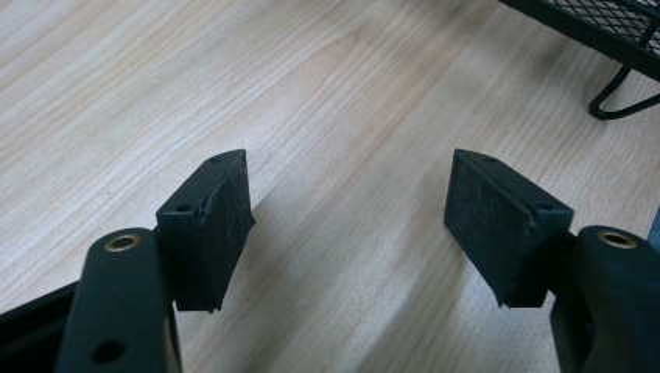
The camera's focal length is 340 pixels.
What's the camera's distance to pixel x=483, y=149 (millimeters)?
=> approx. 120 mm
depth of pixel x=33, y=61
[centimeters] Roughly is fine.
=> approx. 13 cm
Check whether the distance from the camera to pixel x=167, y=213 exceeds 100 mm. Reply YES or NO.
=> NO
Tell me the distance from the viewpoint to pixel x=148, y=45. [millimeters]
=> approx. 135 mm
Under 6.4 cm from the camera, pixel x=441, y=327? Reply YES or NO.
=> NO
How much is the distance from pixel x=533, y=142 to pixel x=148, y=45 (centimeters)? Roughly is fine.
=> approx. 15 cm
